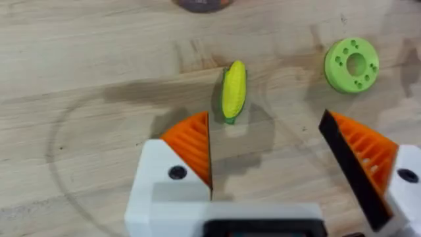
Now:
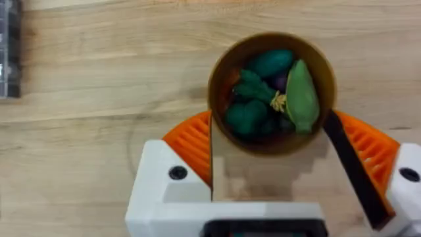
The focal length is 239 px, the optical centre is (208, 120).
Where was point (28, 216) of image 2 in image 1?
out of view
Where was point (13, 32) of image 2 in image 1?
out of view
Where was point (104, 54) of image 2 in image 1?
out of view
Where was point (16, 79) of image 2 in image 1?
out of view
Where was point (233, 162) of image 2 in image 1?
[181, 41]
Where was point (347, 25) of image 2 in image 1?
out of view
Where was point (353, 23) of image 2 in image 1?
out of view
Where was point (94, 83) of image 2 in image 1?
out of view
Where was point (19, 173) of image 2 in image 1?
out of view
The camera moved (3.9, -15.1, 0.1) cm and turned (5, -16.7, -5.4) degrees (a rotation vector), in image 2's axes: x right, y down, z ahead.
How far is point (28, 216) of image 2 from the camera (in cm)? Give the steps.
Match in image 1: out of view, so can't triangulate
Estimated depth ≈ 35.3 cm
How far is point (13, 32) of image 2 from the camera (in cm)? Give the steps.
Match in image 1: out of view, so can't triangulate
Estimated depth ≈ 36.2 cm
